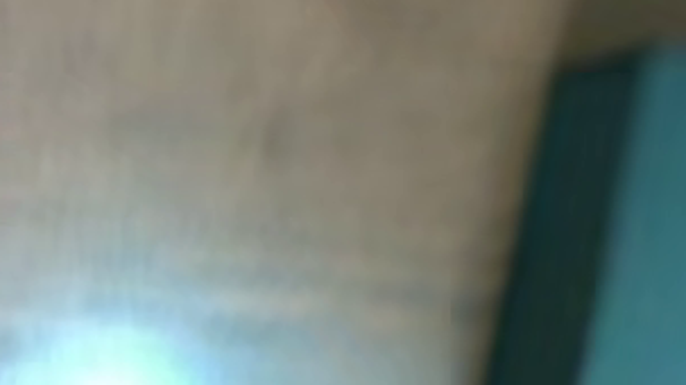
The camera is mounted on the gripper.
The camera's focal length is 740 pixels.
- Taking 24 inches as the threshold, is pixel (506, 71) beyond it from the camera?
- No.
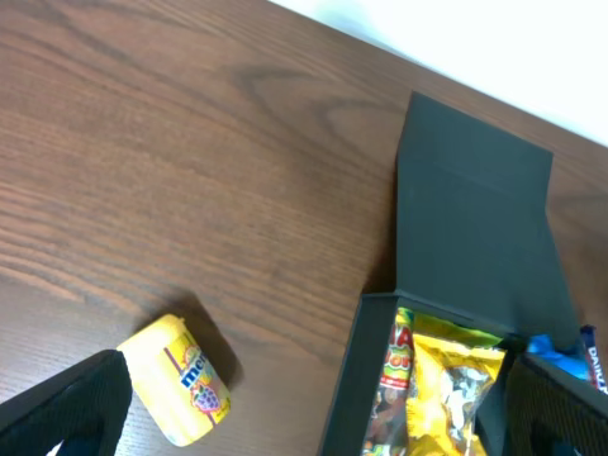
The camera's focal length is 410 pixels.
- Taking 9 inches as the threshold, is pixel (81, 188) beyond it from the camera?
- Yes.
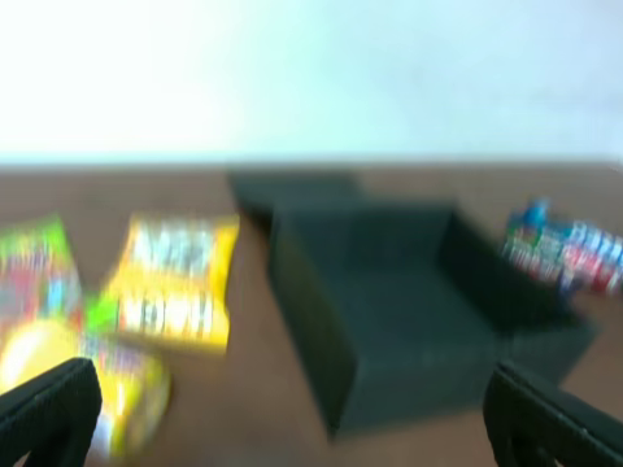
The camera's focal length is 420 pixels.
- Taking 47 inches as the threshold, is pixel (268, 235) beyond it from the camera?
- No.
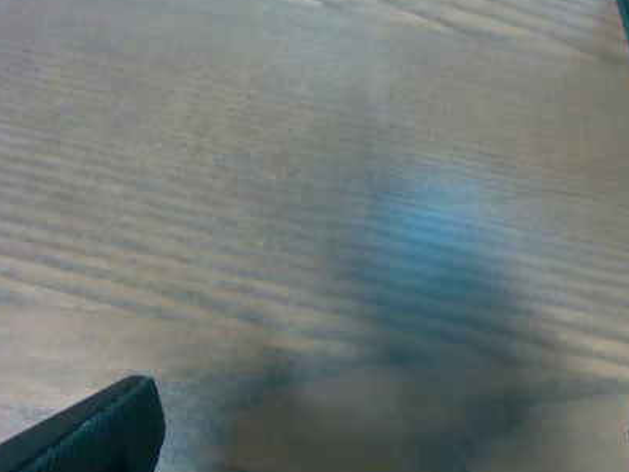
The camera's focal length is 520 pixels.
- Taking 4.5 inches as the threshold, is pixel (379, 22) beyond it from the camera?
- Yes.
